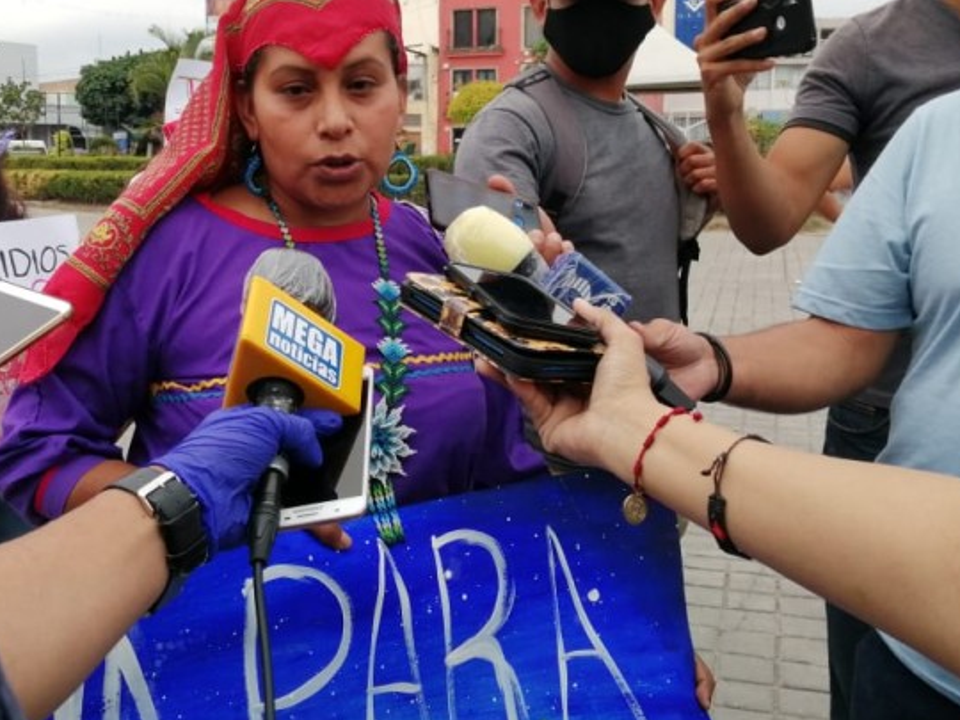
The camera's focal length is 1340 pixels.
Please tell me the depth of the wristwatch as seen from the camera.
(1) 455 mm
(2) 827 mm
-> 2
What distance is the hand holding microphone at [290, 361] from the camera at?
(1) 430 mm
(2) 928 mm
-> 2
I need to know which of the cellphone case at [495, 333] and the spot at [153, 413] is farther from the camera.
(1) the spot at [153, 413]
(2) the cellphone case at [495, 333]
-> 1
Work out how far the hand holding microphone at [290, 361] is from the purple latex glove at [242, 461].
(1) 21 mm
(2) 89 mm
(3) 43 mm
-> 2
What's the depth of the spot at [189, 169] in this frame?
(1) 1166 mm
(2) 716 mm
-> 1
